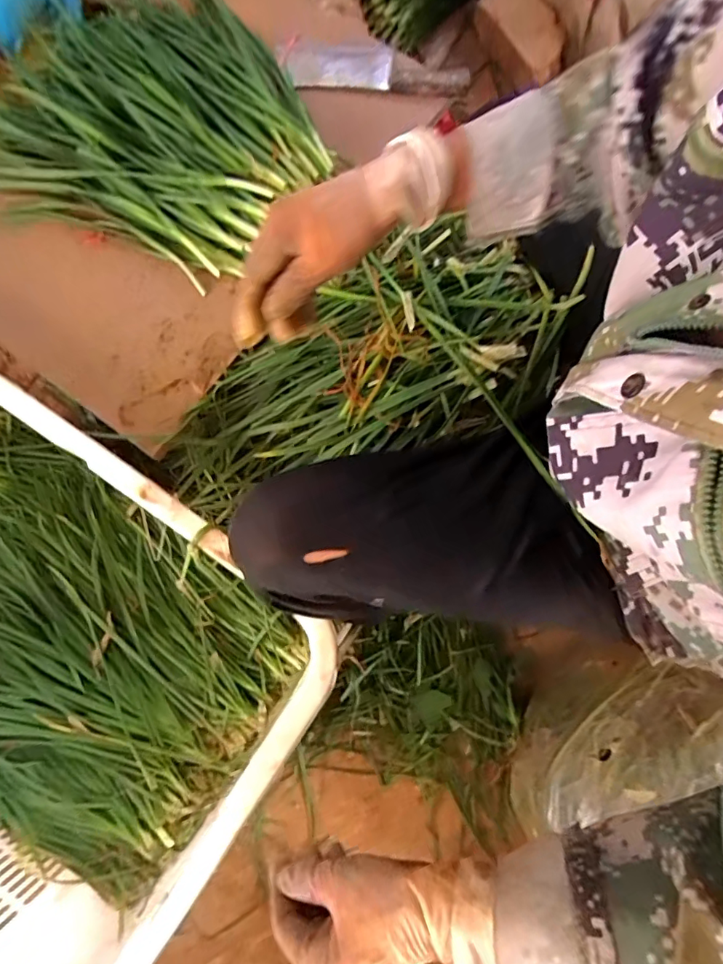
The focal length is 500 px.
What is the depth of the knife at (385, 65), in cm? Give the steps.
Edges: (278, 62), (469, 72)
True size across the view: about 24.3 cm
Size in the image = sqrt((469 - 278)^2 + (72 - 62)^2) = 191 px
Distance from the camera = focal length * true size / size in the image = 500 * 24.3 / 191 = 63.6 cm
